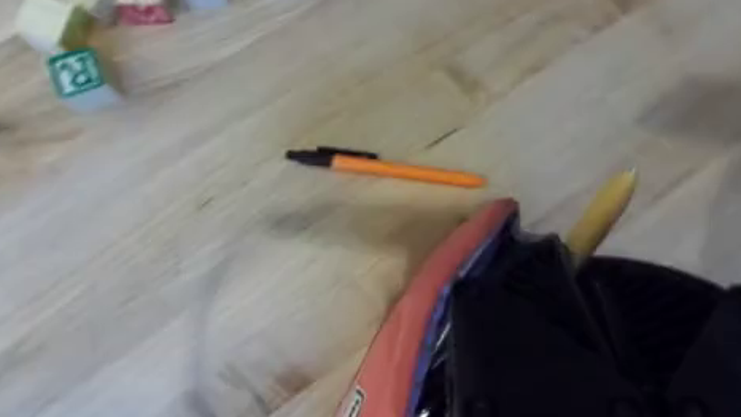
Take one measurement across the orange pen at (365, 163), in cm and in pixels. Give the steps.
True span ≈ 14.4 cm
Endpoints: (288, 152), (485, 180)
Span in the image = √((485 − 288)² + (180 − 152)²) = 199 px
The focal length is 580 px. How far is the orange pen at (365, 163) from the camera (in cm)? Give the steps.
Distance = focal length × true span / span in the image = 580 × 14.4 / 199 = 42.0 cm
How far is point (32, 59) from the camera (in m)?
0.405
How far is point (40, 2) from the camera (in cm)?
38.1
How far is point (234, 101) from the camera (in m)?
0.420
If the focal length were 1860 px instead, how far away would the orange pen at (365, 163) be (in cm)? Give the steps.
Distance = focal length × true span / span in the image = 1860 × 14.4 / 199 = 134.6 cm
